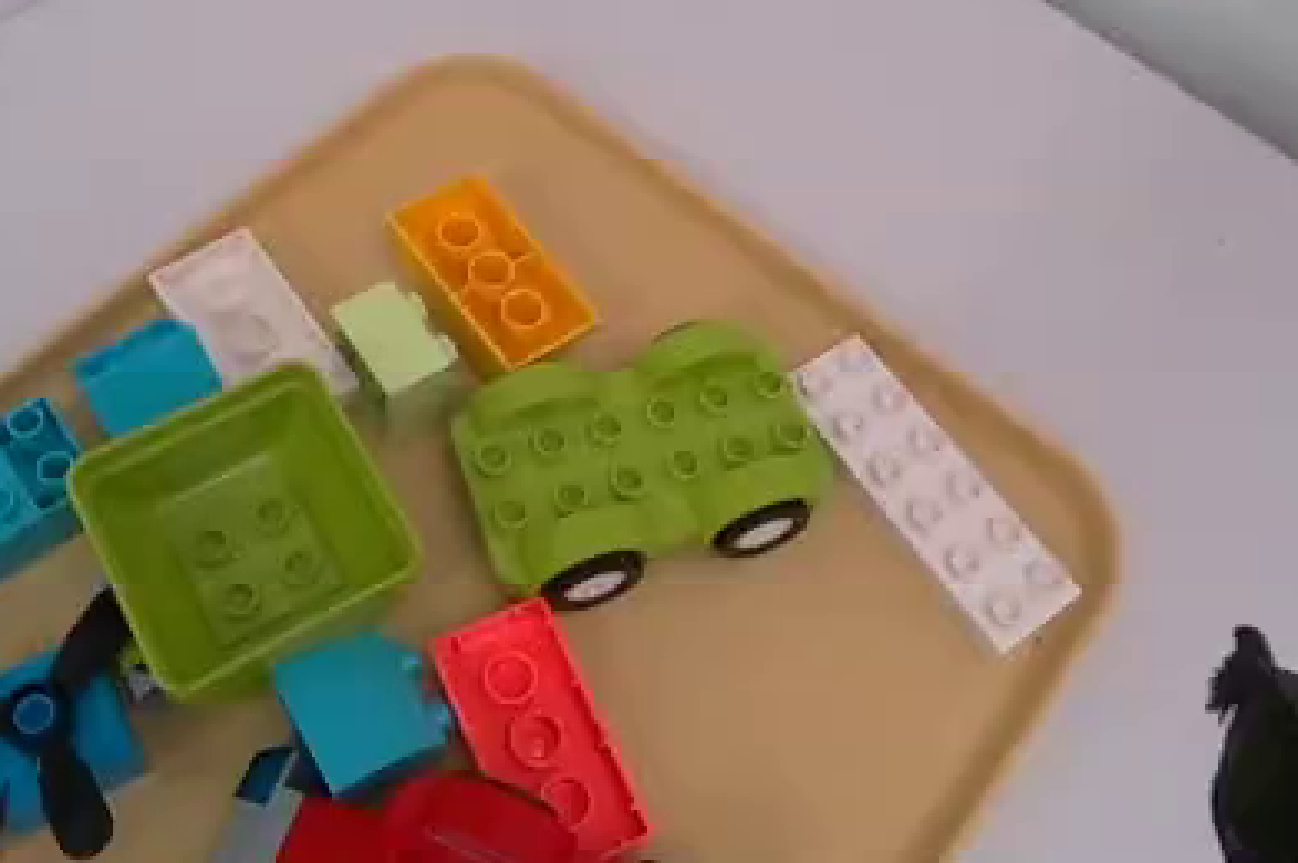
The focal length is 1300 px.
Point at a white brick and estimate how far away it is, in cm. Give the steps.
Pixel: (931, 496)
Edge pixels: (814, 357), (1043, 625)
Apparent span = sqrt((1043 - 814)**2 + (625 - 357)**2) = 353 px
Actual span ~ 9.6 cm
Distance = focal length * actual span / apparent span = 1300 * 9.6 / 353 = 35.4 cm
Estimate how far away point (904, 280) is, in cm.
41.8
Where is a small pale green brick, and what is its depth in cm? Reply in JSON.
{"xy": [396, 336], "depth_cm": 34.8}
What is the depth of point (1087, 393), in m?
0.401
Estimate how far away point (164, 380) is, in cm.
34.0
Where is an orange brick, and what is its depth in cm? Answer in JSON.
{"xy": [492, 277], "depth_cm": 37.9}
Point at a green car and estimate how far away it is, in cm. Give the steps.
Pixel: (642, 453)
Edge pixels: (474, 511), (801, 412)
Apparent span = sqrt((801 - 474)**2 + (511 - 412)**2) = 342 px
Actual span ~ 9.5 cm
Distance = focal length * actual span / apparent span = 1300 * 9.5 / 342 = 36.1 cm
